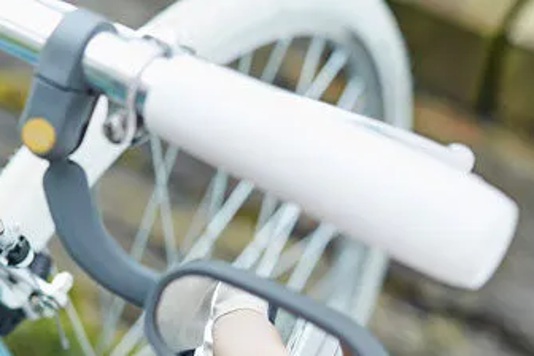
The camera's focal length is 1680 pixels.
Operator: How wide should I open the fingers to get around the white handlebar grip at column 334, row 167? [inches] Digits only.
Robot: 1.2
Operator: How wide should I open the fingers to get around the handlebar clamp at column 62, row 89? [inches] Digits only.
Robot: 0.8
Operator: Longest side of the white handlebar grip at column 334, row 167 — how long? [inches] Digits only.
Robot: 4.7
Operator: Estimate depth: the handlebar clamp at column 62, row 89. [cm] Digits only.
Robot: 52.7
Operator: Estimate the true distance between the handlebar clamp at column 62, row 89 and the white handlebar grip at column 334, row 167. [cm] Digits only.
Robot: 9.2
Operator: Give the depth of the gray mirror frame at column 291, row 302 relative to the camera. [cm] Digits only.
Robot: 50.7
